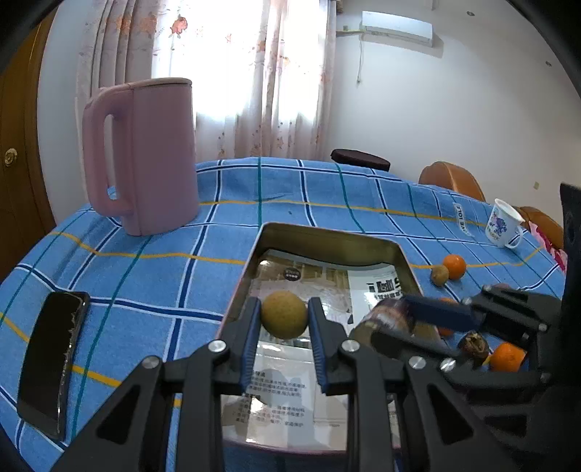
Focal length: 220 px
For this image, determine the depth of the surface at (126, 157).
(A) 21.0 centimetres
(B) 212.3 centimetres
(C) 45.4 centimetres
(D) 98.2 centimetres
(A)
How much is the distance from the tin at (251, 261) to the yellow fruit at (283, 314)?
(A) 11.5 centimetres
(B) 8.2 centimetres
(B)
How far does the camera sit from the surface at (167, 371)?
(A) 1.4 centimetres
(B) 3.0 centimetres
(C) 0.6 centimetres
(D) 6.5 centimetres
(D)
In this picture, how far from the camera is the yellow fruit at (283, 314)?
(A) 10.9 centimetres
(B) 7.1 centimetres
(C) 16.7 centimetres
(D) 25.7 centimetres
(A)
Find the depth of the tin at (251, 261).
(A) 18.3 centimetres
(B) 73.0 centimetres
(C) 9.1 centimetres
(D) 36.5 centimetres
(A)
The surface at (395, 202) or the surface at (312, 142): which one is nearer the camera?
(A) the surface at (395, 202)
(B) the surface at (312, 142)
(A)
